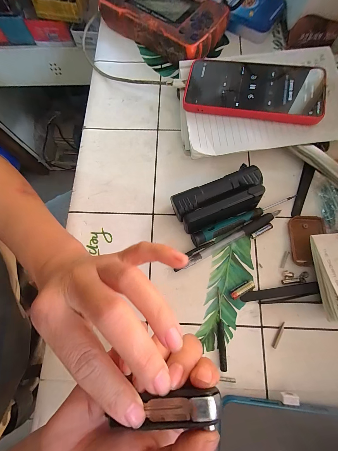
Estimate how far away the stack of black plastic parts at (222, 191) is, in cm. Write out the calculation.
Edges: (176, 216), (262, 177)
Physical size parallel to the image plane ≈ 10.8 cm
Size in pixels = sqrt((262 - 176)^2 + (216 - 177)^2) = 94 px
Focal length ≈ 200 px
Depth = focal length * physical size / size in pixels = 200 * 10.8 / 94 = 23.0 cm
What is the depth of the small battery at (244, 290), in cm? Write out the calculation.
Edges: (231, 297), (254, 283)
Physical size parallel to the image plane ≈ 2.9 cm
Size in pixels = sqrt((254 - 231)^2 + (297 - 283)^2) = 27 px
Depth = focal length * physical size / size in pixels = 200 * 2.9 / 27 = 21.5 cm
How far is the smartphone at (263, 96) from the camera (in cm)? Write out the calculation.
Edges: (185, 87), (325, 97)
Physical size parallel to the image plane ≈ 17.2 cm
Size in pixels = sqrt((325 - 185)^2 + (97 - 87)^2) = 140 px
Depth = focal length * physical size / size in pixels = 200 * 17.2 / 140 = 24.6 cm
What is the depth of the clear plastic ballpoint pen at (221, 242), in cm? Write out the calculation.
Edges: (174, 269), (275, 217)
Physical size parallel to the image plane ≈ 13.0 cm
Size in pixels = sqrt((275 - 174)^2 + (269 - 217)^2) = 114 px
Depth = focal length * physical size / size in pixels = 200 * 13.0 / 114 = 22.8 cm
